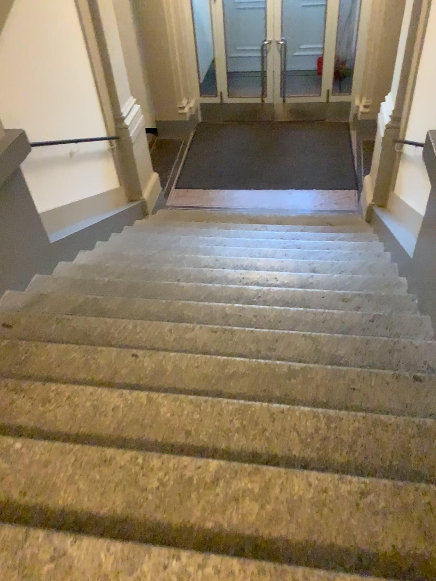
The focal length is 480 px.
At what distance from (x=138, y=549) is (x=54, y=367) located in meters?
1.15

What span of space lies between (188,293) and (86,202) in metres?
1.92

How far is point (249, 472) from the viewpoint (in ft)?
5.00

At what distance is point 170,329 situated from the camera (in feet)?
8.71

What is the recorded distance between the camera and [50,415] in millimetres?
1873

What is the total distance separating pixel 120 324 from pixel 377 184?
3.24 m

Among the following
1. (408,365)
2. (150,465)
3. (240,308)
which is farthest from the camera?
(240,308)

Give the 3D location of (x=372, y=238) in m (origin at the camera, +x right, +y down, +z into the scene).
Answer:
(1.48, -0.44, 4.58)

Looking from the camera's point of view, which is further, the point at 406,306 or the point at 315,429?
the point at 406,306

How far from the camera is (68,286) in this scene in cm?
334

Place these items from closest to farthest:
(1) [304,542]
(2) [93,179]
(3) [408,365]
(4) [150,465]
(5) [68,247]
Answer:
(1) [304,542] < (4) [150,465] < (3) [408,365] < (5) [68,247] < (2) [93,179]

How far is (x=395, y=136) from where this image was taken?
453 cm

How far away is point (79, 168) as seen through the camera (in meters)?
4.40

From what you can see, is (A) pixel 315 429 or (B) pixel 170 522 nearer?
(B) pixel 170 522

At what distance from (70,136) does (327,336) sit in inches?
116

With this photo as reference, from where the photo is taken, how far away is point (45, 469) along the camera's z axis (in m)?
1.57

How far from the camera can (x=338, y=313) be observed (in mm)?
2910

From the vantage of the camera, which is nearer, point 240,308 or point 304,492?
point 304,492

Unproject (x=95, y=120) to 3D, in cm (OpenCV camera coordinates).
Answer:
(-121, -163, 477)

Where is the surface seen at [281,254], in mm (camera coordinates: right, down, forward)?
(556, -260, 4137)

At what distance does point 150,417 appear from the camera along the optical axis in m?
1.86

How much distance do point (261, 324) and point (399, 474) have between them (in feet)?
4.17

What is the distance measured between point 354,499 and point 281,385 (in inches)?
27.7
